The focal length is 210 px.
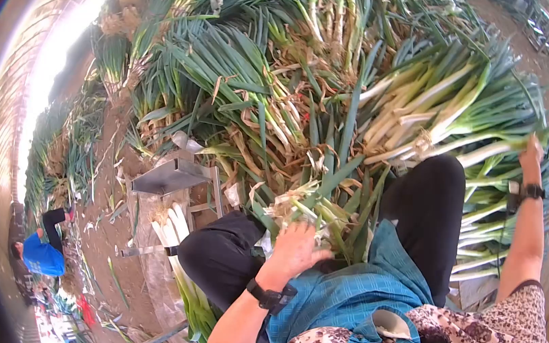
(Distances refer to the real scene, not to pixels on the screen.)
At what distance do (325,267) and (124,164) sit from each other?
1.43 metres

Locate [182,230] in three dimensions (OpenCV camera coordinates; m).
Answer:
(-0.355, 0.213, 0.714)

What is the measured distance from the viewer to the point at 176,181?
78.8 centimetres

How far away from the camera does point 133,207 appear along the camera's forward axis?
43.45 inches

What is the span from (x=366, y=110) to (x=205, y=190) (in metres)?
0.80

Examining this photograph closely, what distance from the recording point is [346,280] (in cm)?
34.8

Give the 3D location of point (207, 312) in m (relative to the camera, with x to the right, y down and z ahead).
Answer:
(-0.240, 0.464, 0.562)

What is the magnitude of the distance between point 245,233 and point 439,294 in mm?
505

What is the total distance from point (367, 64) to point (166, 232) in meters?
1.08

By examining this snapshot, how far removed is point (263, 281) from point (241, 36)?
105.3 cm

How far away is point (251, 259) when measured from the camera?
0.45m

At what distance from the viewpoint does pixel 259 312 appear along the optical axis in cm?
29.8

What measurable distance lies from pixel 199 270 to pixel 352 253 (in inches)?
16.30

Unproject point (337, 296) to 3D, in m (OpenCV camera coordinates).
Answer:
(0.104, 0.216, 0.301)

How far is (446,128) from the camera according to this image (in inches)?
18.93

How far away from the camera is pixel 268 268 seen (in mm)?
341

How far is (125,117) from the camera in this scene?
135.9 centimetres

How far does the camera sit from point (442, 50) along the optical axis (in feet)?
1.69
